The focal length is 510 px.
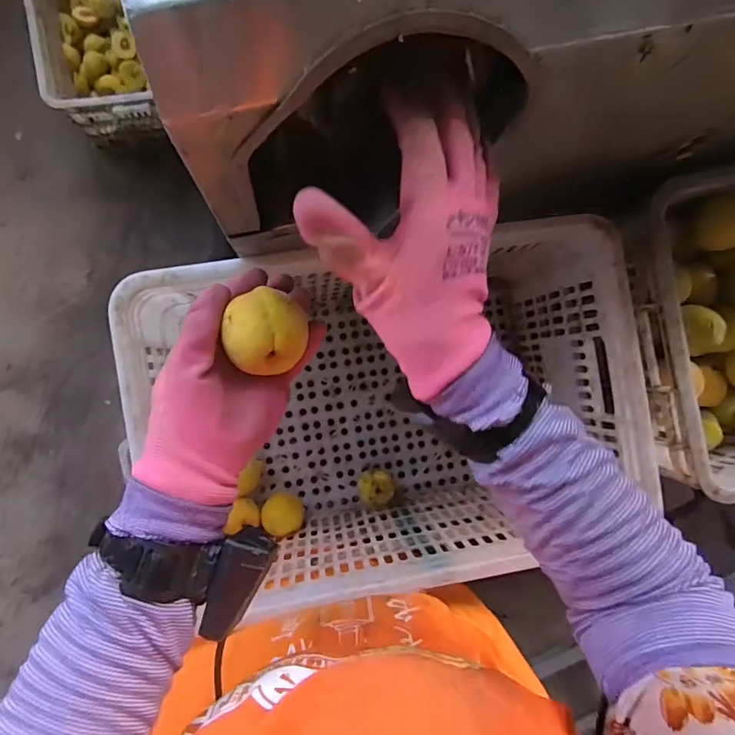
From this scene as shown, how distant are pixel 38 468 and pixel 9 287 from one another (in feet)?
1.645

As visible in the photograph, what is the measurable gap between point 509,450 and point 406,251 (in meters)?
0.132

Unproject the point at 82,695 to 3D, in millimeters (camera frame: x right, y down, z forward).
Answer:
(-167, 192, 297)

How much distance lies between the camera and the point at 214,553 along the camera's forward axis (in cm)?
33.5

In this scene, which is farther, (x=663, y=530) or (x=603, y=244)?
(x=603, y=244)

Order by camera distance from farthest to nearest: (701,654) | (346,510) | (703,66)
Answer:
1. (346,510)
2. (703,66)
3. (701,654)

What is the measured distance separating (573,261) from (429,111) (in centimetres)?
41.3

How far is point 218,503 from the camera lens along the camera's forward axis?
1.096 ft

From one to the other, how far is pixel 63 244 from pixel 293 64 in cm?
143.9

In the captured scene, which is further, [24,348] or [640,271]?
[24,348]

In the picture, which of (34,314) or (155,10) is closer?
(155,10)

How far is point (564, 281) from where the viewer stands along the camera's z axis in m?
0.642

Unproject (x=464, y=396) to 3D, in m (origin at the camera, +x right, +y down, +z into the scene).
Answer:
(0.056, 0.017, 0.292)

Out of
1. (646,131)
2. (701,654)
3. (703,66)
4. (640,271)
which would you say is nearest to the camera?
(701,654)

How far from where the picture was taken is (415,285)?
10.62 inches

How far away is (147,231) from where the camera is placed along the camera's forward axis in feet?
4.678

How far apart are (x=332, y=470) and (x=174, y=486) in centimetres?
46.0

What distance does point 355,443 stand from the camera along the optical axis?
2.539ft

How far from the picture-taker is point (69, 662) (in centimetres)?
30.0

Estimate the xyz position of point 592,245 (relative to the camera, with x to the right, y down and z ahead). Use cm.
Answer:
(24.8, -13.4, 55.9)

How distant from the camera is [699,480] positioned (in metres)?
0.563

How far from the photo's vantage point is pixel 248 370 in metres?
0.339

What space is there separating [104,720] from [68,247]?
1.397 meters
